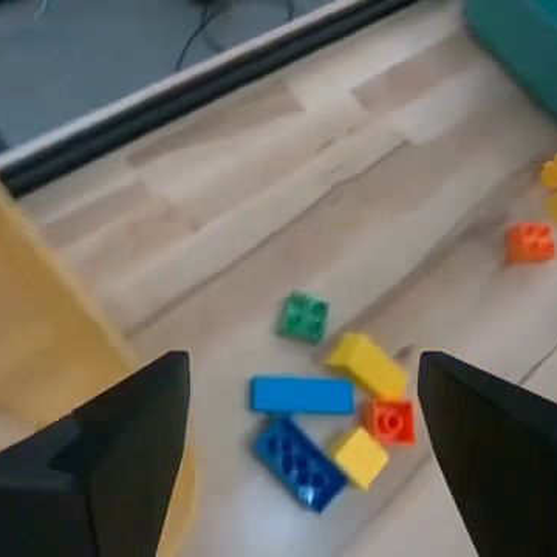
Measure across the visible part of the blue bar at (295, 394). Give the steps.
Actual span ≈ 7.9 cm
Edges: (249, 393), (354, 397)
Span in pixels = √((354 - 249)² + (397 - 393)²) = 105 px
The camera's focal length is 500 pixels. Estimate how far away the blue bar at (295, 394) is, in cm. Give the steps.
Depth = focal length × actual span / span in pixels = 500 × 7.9 / 105 = 37.6 cm
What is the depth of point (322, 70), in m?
0.494
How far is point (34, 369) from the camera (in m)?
0.344
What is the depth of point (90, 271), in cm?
38.0
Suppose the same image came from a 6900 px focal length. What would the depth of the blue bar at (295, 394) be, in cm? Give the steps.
Depth = focal length × actual span / span in pixels = 6900 × 7.9 / 105 = 519.1 cm
